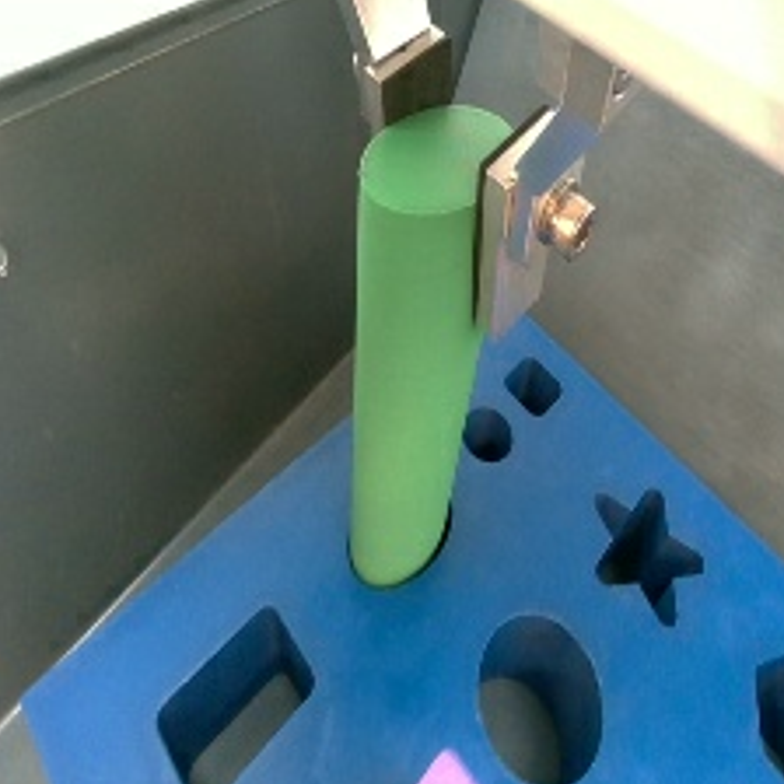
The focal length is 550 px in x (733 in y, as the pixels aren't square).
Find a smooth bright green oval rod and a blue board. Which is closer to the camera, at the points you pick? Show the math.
Smooth bright green oval rod: pixel (418, 334), depth ≈ 13.1 cm
Blue board: pixel (568, 523), depth ≈ 21.9 cm
Compare the depths: 13.1 < 21.9
Answer: smooth bright green oval rod
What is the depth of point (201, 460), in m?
0.25
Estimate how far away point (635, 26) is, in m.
0.07
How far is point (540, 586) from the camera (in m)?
0.20
